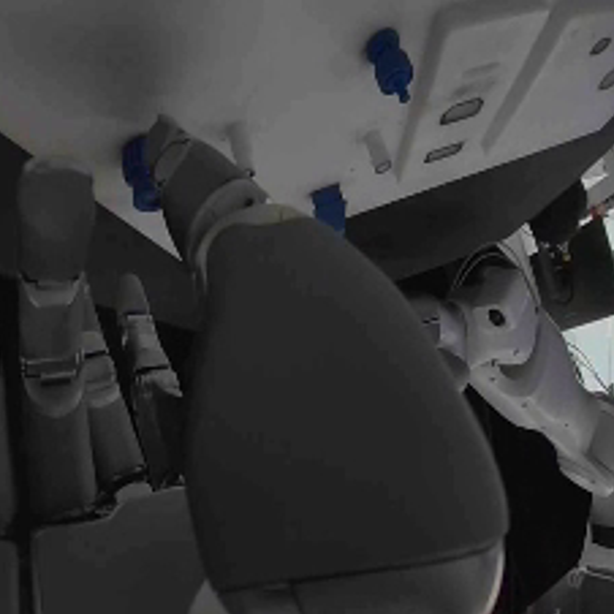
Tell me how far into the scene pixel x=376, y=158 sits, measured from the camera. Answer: 7.2 in
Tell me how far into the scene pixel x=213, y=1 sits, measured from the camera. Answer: 3.4 in
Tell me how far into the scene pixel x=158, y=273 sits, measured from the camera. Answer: 11.4 in
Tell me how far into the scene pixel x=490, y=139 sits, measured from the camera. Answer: 8.6 in
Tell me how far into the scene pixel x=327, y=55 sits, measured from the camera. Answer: 4.9 in
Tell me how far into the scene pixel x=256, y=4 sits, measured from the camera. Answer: 3.6 in
